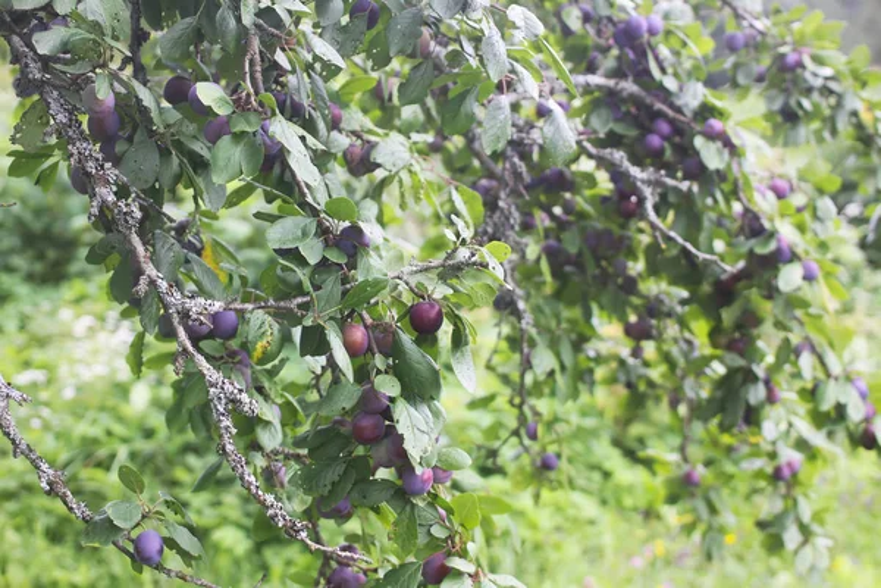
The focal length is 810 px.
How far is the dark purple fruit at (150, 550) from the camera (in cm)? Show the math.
Opposite edges: (149, 529), (149, 566)
Actual span ≈ 3.6 cm
Apparent span = 566 − 529 = 37 px
Depth = focal length × actual span / apparent span = 810 × 3.6 / 37 = 78.8 cm
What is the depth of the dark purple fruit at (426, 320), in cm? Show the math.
Opposite edges: (408, 317), (443, 317)
Actual span ≈ 3.2 cm
Apparent span = 443 − 408 = 35 px
Depth = focal length × actual span / apparent span = 810 × 3.2 / 35 = 74.1 cm
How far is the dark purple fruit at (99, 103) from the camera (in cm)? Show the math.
Opposite edges: (81, 99), (115, 99)
Actual span ≈ 3.2 cm
Apparent span = 115 − 81 = 34 px
Depth = focal length × actual span / apparent span = 810 × 3.2 / 34 = 76.2 cm
